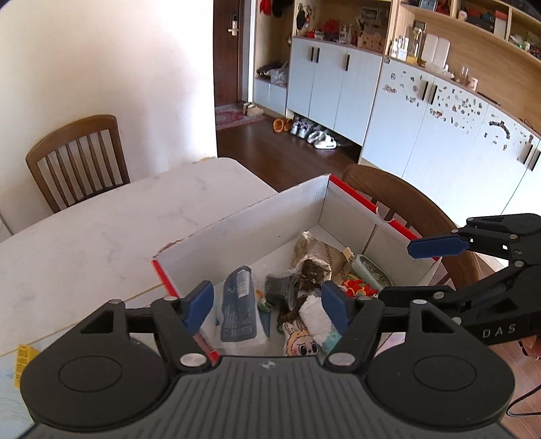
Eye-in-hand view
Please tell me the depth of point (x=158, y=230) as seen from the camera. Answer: 0.42 metres or so.
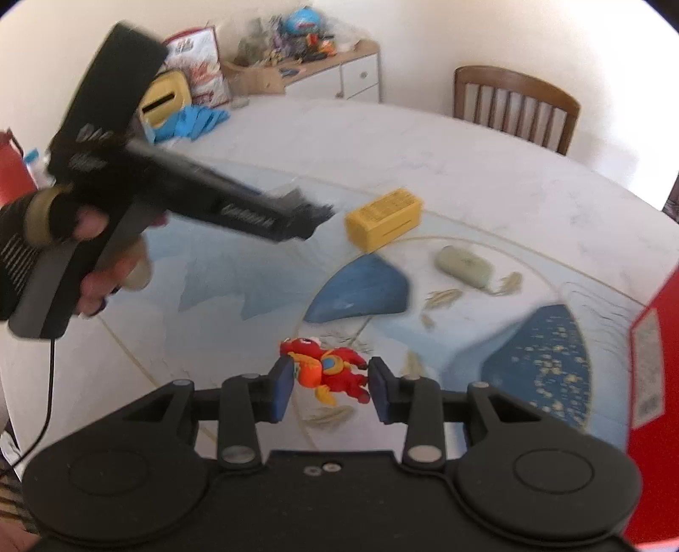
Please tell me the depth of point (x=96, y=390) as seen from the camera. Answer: 0.22 metres or so.
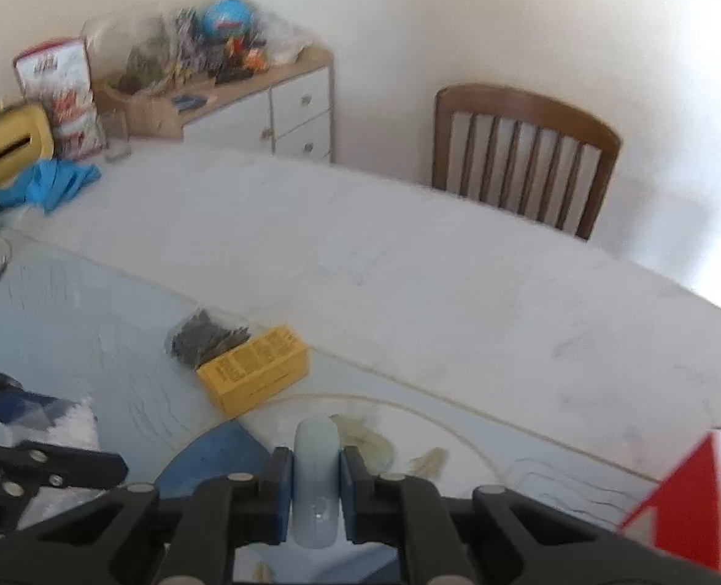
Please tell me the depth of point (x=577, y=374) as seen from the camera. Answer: 0.35 metres or so.
